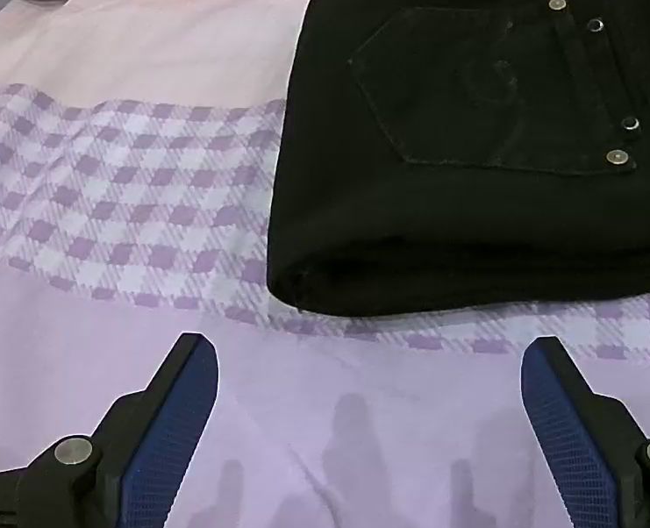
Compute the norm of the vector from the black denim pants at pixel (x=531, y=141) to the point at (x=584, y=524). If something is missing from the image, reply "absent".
around 18.5 centimeters
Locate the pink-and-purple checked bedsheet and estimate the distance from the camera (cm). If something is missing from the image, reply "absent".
(x=57, y=203), 27.4 centimeters
